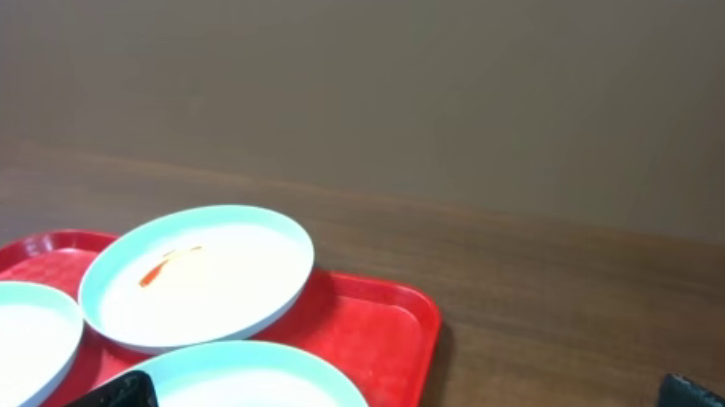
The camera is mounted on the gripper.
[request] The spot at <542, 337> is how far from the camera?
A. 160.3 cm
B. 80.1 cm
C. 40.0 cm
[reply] C
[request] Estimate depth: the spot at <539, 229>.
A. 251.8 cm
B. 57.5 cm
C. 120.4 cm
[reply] B
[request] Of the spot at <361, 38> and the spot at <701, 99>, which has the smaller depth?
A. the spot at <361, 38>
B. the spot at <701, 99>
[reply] B
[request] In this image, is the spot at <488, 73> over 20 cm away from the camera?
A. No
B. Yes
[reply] B
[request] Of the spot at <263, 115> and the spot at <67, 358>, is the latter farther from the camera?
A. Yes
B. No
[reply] B
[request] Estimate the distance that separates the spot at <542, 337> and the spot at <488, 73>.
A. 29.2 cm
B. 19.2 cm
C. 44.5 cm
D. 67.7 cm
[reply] A
